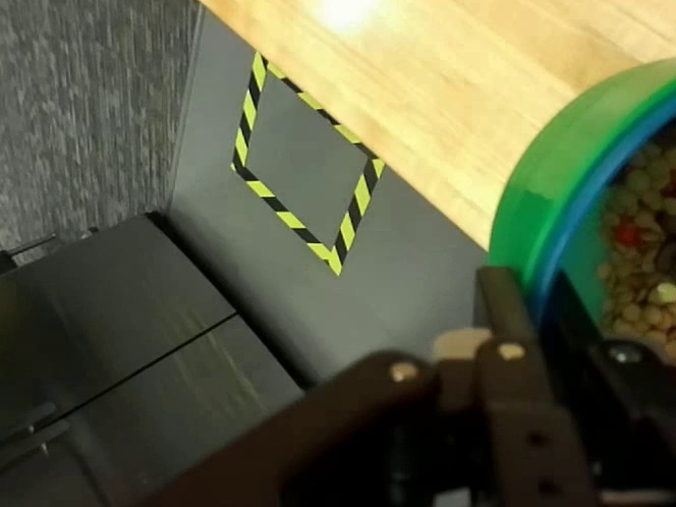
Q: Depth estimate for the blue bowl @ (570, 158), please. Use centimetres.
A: 15 cm
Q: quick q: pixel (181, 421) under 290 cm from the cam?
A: Yes
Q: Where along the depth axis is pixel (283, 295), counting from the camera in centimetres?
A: 236 cm
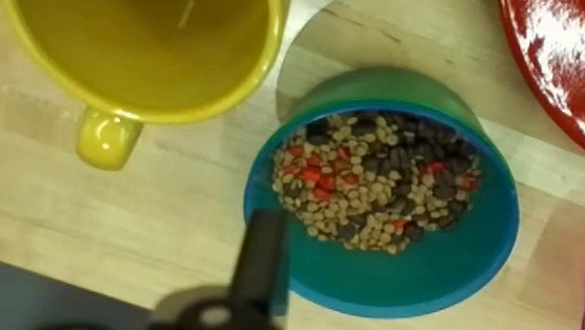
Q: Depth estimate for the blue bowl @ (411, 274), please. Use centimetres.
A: 37 cm
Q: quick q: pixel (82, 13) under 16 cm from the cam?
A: No
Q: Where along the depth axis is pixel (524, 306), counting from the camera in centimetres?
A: 42 cm
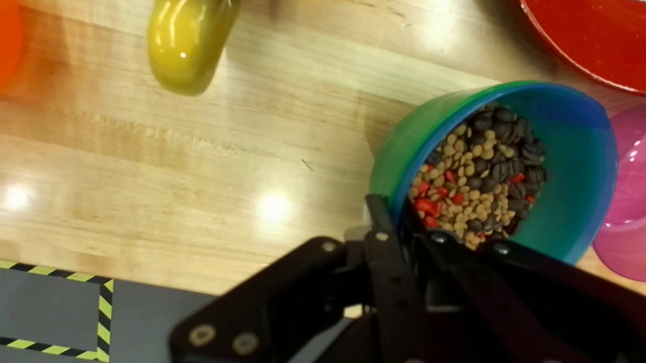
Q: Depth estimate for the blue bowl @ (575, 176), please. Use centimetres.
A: 19 cm
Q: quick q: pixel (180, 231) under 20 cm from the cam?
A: No
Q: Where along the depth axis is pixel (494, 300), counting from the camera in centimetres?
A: 9 cm
